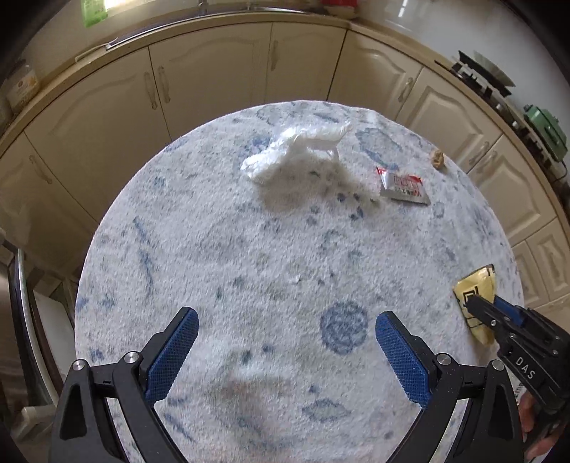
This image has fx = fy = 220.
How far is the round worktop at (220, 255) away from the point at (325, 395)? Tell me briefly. Around 12.8 cm.
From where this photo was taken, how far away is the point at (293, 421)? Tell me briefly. Depth: 11.8 cm.
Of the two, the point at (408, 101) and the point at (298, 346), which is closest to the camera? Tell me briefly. That's the point at (298, 346).
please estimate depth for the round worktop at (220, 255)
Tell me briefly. 16.0 cm.
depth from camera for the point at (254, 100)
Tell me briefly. Roughly 75.8 cm.
